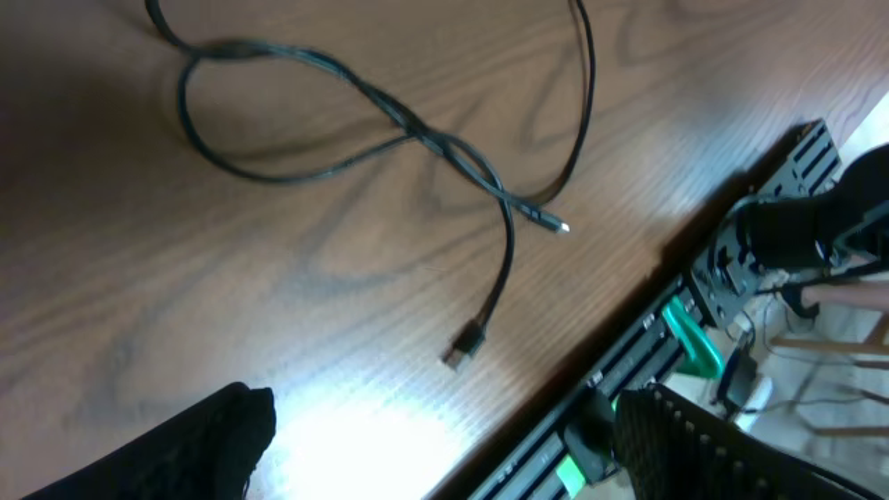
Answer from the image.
Along the tool's pointing axis, how far past the tip is the small plug located at <467, 342>?
~178 millimetres
how far sideways is the small plug located at <467, 342> from the tool tip
14 millimetres right
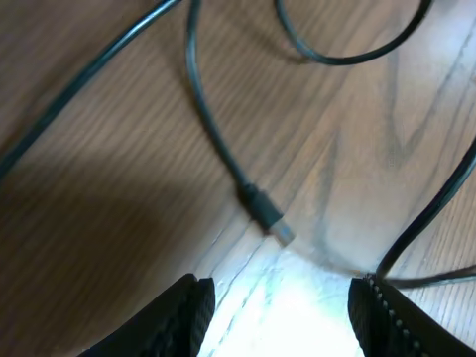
Along the tool's pointing axis, how far past the tip is the small plug located at <264, 212>?
~71 millimetres
how far sideways is the small plug located at <264, 212> from the tool tip
9 millimetres left
